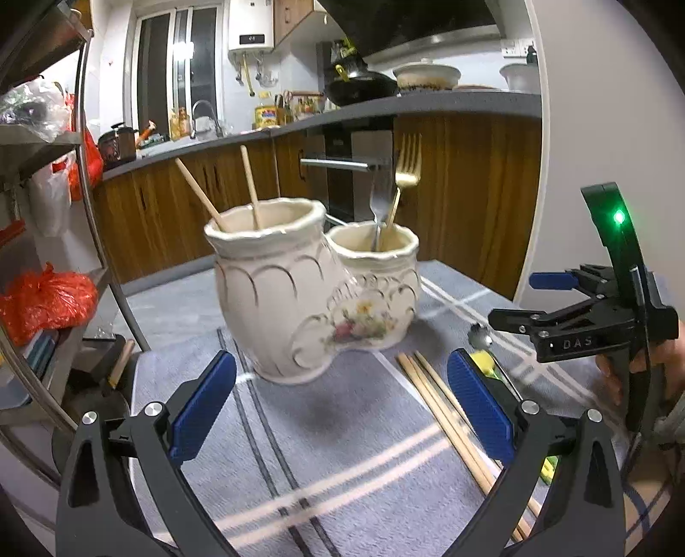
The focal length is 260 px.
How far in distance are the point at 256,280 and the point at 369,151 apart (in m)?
0.682

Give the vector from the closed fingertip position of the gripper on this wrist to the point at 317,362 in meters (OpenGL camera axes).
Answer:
(-0.017, -0.029, -0.072)

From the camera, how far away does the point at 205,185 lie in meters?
1.300

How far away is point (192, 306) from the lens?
119.2 centimetres

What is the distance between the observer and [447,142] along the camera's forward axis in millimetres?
467

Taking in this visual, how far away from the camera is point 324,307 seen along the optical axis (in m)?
0.175

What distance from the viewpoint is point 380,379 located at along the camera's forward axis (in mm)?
208

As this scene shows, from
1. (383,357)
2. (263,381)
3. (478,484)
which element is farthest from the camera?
(383,357)

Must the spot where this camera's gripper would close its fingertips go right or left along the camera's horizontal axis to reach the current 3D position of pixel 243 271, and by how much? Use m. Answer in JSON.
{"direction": "left", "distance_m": 0.056}

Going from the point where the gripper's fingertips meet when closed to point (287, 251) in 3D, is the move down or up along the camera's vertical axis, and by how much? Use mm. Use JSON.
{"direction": "up", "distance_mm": 52}

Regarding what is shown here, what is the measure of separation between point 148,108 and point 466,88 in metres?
2.150

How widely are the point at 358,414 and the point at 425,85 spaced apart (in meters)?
0.908

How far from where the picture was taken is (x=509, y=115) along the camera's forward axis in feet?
1.046

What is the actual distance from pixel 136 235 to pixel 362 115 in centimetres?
137.0

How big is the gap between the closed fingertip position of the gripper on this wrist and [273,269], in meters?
0.060

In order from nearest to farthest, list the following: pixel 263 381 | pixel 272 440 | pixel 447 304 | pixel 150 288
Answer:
pixel 272 440 → pixel 263 381 → pixel 447 304 → pixel 150 288

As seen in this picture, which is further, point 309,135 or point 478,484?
point 309,135

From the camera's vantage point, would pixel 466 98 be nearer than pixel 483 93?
No

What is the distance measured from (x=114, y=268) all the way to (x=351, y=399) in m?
1.689

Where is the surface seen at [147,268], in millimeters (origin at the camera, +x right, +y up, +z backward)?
(-1167, 79, -1294)

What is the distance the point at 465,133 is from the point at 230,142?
4.252 feet

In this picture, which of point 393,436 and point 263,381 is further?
point 263,381

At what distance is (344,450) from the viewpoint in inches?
6.03

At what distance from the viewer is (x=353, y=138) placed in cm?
74.4

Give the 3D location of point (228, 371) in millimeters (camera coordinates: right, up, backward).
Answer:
(-48, -39, -102)

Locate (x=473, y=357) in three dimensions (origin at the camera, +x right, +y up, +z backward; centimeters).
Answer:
(12.3, -7.0, -21.2)

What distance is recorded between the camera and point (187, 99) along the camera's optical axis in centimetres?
143.2
